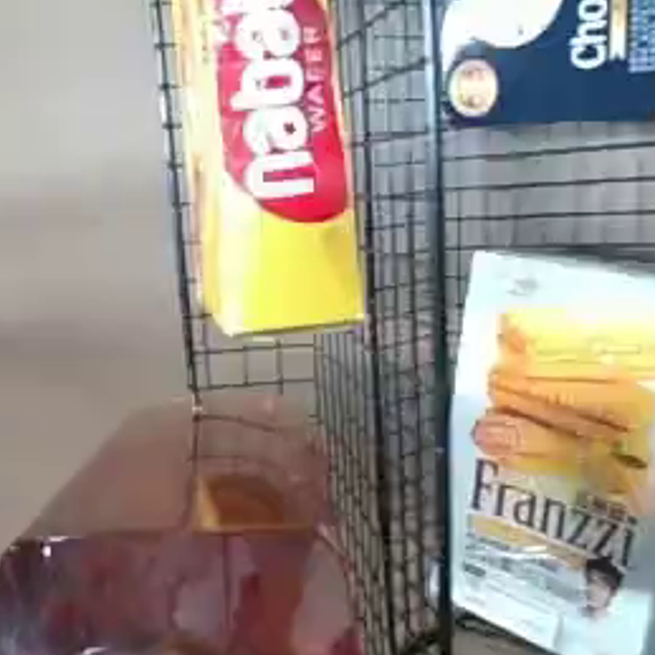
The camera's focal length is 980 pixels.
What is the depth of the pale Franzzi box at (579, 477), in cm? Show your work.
Physical span ≈ 15.7 cm
Edge pixels: (551, 651), (615, 264)
Apparent span = √((615 - 551)² + (651 - 264)²) = 392 px
Depth = focal length · physical span / apparent span = 980 · 15.7 / 392 = 39.2 cm
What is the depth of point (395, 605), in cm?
50.8
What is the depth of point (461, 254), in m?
0.437
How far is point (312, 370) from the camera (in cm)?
52.0
